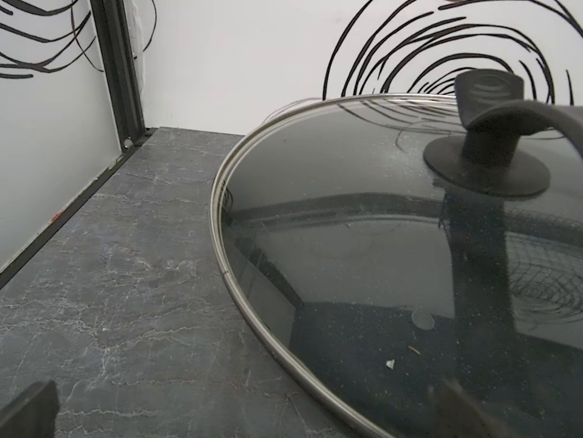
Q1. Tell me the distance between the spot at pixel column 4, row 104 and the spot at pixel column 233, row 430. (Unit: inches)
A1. ~13.2 inches

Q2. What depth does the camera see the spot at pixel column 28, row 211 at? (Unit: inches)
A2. ~14.9 inches

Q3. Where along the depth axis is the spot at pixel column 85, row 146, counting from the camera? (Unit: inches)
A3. ~17.9 inches

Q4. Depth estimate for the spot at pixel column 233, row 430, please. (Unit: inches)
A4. ~8.7 inches

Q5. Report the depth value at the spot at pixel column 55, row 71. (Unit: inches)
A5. ~15.3 inches

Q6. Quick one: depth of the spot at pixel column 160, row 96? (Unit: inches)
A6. ~20.7 inches

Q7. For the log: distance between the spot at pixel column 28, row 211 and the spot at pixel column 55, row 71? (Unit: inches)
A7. ~5.7 inches

